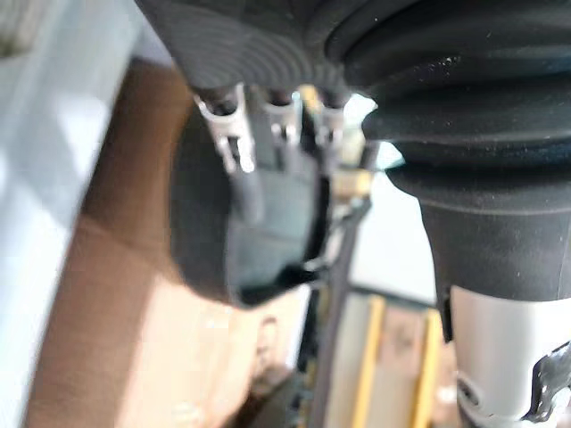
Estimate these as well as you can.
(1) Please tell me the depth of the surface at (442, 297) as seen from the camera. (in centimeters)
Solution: The camera is 7.6 centimeters from the surface at (442, 297).
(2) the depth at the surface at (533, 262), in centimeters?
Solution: 5.5 centimeters.
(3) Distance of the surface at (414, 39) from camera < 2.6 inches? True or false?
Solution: true
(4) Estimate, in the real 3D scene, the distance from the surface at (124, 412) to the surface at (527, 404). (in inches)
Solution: About 6.3 inches apart.
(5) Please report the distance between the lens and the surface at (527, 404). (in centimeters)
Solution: I'd say 6.7 centimeters.
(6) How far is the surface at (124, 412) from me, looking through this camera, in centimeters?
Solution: Depth: 12.9 centimeters.
